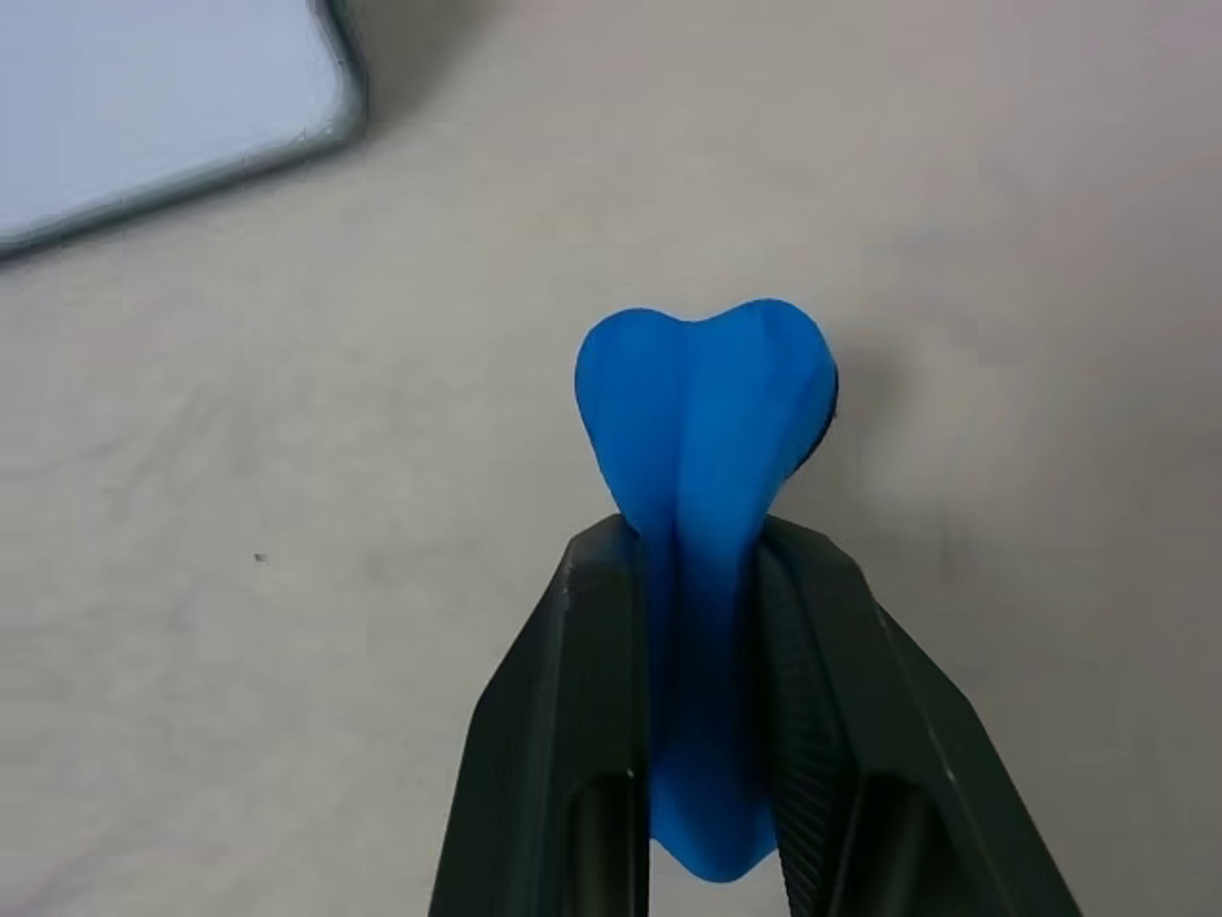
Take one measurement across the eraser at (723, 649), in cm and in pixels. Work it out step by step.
Actual size ≈ 6.5 cm
Opposite edges: (702, 319), (739, 876)
Size in the image = √((739 − 702)² + (876 − 319)²) = 558 px
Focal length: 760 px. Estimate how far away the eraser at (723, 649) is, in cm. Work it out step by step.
Depth = focal length × actual size ÷ size in the image = 760 × 6.5 ÷ 558 = 8.9 cm
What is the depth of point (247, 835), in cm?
12.1
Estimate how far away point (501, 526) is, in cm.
12.7
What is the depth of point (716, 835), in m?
0.082
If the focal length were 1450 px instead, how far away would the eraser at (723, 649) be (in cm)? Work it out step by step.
Depth = focal length × actual size ÷ size in the image = 1450 × 6.5 ÷ 558 = 16.9 cm
